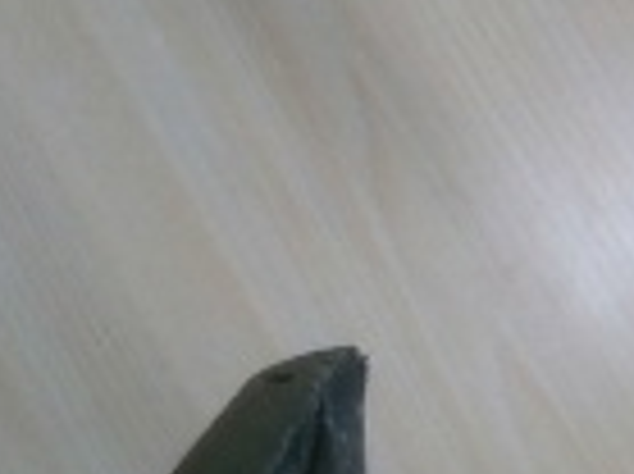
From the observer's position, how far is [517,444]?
0.255 metres

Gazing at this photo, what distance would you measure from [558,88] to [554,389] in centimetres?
12.0

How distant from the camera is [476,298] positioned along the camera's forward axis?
0.896 ft

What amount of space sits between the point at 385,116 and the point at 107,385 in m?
0.119

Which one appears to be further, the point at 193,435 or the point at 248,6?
the point at 248,6

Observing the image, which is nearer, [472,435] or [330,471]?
[330,471]

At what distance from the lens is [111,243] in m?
0.223

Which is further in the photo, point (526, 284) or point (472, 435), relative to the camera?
point (526, 284)

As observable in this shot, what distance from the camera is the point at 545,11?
14.23 inches

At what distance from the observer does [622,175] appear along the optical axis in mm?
342

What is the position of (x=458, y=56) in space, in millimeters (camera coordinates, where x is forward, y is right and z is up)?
(320, 45, 57)

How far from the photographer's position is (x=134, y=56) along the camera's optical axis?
0.251m

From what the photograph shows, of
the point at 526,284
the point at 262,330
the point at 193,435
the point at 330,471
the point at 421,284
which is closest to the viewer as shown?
the point at 330,471

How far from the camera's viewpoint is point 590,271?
30.6 cm

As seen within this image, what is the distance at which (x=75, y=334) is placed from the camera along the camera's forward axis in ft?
0.685

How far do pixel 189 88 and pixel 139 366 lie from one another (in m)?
0.075

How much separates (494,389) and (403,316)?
0.032 m

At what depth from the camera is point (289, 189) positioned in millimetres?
256

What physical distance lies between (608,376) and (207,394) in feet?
0.430

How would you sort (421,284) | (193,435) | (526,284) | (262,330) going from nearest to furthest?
(193,435)
(262,330)
(421,284)
(526,284)

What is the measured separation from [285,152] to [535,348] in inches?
3.45

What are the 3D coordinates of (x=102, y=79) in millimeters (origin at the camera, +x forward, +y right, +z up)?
(242, -45, 34)

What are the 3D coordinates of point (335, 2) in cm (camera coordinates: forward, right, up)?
(30.0, 0.7, 6.7)
